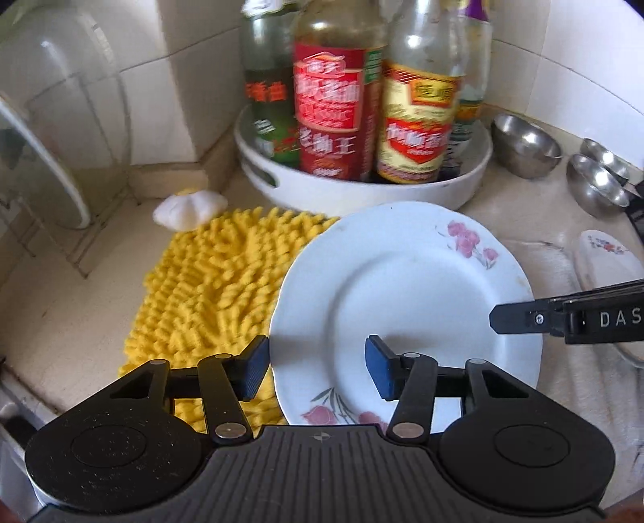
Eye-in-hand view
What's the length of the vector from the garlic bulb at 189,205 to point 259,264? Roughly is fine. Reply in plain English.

9 centimeters or so.

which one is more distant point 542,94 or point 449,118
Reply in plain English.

Point 542,94.

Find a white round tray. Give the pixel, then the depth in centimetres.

362,189, 23 centimeters

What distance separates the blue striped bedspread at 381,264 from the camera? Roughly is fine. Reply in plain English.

I can't see the blue striped bedspread here.

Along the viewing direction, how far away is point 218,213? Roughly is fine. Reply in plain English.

It's about 26 centimeters away.

